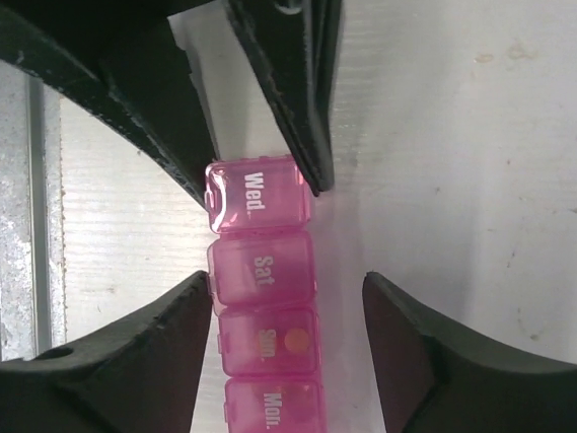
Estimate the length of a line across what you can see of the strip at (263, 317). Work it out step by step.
True size ≈ 3.8 cm
Endpoints: (219, 321), (317, 314)
Size in the image = √((317 − 219)² + (321 − 314)²) = 98 px
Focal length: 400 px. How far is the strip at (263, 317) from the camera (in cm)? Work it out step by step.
Distance = focal length × true size ÷ size in the image = 400 × 3.8 ÷ 98 = 15.5 cm
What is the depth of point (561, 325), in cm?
15.9
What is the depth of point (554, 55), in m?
0.153
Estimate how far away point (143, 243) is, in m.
0.183
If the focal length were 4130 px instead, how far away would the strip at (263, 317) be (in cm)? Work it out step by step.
Distance = focal length × true size ÷ size in the image = 4130 × 3.8 ÷ 98 = 160.1 cm
